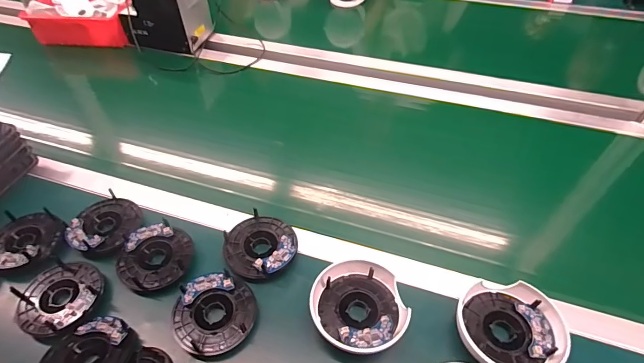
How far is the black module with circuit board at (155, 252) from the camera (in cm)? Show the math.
Opposite edges: (118, 257), (193, 257)
Actual size ≈ 10.4 cm
Apparent size = 193 - 118 = 75 px
Focal length ≈ 370 px
Distance from the camera = focal length * actual size / apparent size = 370 * 10.4 / 75 = 51.3 cm
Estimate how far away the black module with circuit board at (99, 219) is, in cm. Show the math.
Opposite edges: (78, 251), (129, 200)
Actual size ≈ 10.7 cm
Apparent size = sqrt((129 - 78)^2 + (251 - 200)^2) = 72 px
Distance from the camera = focal length * actual size / apparent size = 370 * 10.7 / 72 = 55.0 cm
